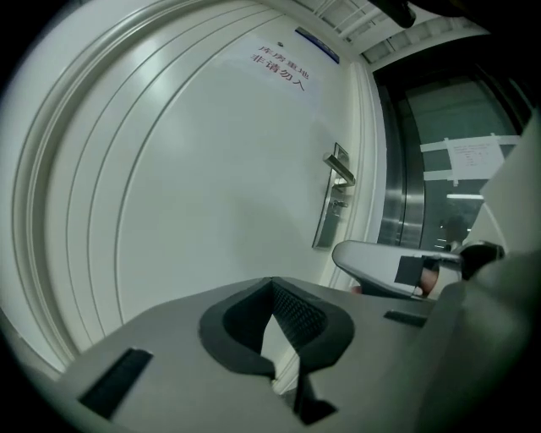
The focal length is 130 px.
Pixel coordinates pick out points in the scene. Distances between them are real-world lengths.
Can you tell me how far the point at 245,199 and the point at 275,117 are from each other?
0.22m

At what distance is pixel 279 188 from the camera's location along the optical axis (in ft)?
0.95

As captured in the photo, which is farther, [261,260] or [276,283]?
[261,260]

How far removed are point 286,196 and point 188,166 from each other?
0.22 metres

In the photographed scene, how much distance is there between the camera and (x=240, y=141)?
243 millimetres

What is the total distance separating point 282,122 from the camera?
11.02 inches

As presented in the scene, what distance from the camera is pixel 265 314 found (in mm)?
92

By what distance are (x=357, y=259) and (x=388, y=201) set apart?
0.65 m

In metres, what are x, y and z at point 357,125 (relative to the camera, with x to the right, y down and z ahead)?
(0.347, -0.365, 0.397)

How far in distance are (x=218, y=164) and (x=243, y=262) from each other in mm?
210

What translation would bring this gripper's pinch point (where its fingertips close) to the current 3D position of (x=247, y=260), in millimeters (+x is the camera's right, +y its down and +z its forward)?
(-61, 47, 158)

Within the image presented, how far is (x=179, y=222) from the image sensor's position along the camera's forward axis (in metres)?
0.21

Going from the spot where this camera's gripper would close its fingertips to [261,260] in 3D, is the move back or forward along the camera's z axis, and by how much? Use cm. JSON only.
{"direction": "forward", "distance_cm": 17.1}

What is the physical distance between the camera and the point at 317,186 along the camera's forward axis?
338 millimetres

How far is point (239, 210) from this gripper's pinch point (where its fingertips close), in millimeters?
174

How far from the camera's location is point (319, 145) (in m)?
0.34

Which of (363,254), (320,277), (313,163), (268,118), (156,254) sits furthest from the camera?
(320,277)

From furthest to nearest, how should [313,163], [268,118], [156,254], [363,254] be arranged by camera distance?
[313,163]
[268,118]
[156,254]
[363,254]

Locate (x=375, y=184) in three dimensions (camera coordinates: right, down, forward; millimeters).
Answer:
(390, -114, 394)

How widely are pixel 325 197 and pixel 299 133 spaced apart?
0.19 m

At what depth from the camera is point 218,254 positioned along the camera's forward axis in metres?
0.24

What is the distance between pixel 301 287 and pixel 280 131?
1.060 ft

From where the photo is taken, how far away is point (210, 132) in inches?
8.52

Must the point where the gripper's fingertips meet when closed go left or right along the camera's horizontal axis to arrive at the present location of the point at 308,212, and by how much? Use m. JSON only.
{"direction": "right", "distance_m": 0.091}

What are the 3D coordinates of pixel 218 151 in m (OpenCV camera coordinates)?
(-0.105, -0.126, 0.227)

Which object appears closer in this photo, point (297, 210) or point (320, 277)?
point (297, 210)
